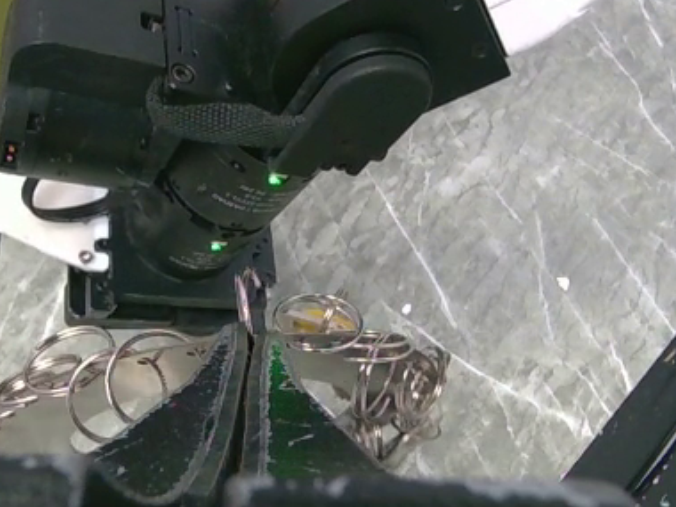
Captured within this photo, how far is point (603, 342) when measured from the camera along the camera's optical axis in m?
0.45

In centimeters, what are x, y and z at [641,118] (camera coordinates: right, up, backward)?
(22.8, 10.2, -54.2)

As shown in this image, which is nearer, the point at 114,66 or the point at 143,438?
the point at 143,438

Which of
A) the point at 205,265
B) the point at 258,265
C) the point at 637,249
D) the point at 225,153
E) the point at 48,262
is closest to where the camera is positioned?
the point at 225,153

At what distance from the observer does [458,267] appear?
1.541 ft

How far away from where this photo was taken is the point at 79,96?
0.21m

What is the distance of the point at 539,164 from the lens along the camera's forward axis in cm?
51.5

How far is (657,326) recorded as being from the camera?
0.46 meters

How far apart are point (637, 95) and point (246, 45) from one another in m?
0.42

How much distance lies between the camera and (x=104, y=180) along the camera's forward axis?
9.03 inches

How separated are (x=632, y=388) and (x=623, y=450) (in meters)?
0.04

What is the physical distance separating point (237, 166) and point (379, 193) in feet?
0.88

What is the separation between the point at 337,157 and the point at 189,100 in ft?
0.16

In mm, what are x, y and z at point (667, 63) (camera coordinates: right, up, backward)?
(261, 151, -571)

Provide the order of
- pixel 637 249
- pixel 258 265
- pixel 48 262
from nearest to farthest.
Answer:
pixel 258 265 < pixel 48 262 < pixel 637 249

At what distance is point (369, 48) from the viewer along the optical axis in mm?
185

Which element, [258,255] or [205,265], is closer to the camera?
[205,265]

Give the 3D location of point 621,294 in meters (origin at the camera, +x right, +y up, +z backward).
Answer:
(0.185, -0.027, -0.469)

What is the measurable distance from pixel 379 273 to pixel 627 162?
0.21 m

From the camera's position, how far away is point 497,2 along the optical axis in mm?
190

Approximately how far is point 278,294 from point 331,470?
37.5 cm

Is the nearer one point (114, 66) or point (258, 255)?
point (114, 66)

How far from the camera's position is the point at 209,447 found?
0.269 ft
